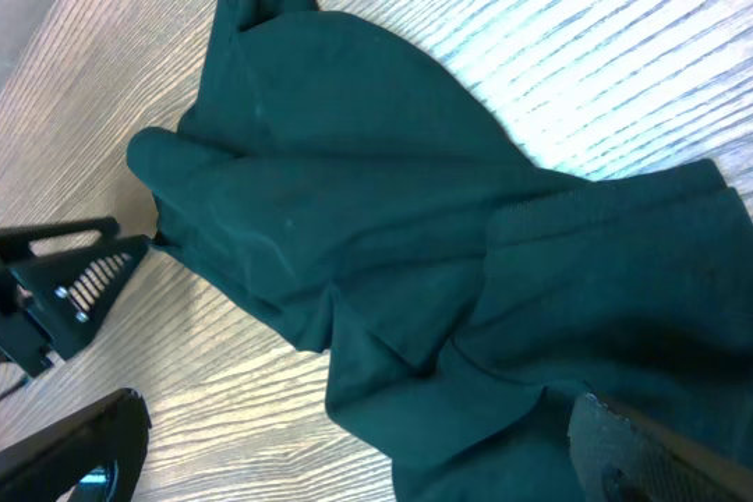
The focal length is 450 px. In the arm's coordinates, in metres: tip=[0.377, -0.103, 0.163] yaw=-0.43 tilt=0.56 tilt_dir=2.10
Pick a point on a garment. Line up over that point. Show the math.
Garment: pixel (504, 286)
Spot straight below the gripper: (493, 291)
Offset right in the image: about 0.005 m
Offset up in the image: about 0.003 m
Image right, in the arm's axes = (cos(yaw), sin(yaw)) = (cos(-0.43), sin(-0.43)) = (0.909, -0.417)
Image up, in the arm's axes = (-sin(yaw), cos(yaw)) = (0.417, 0.909)
Move = offset right * image right + offset up * image up = 0.005 * (0.909, -0.417) + 0.003 * (0.417, 0.909) = (0.006, 0.001) m
Target = tip + move = (0.377, -0.103) + (0.006, 0.001) = (0.383, -0.102) m
Distance to move = sqrt(0.006^2 + 0.001^2) = 0.006 m
Lined up to begin with (within 0.02 m)? 0.006 < 0.02, so yes
